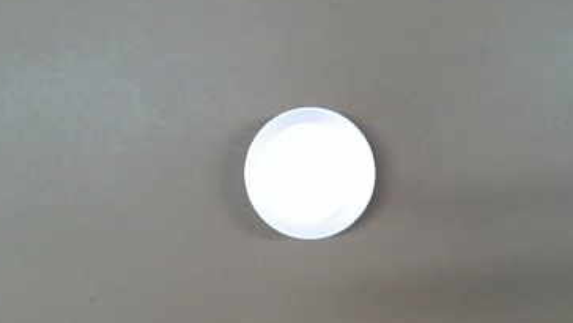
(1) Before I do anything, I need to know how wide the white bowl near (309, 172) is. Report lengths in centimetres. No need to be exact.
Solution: 12 centimetres
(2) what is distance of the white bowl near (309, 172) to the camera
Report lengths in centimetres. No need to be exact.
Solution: 59 centimetres
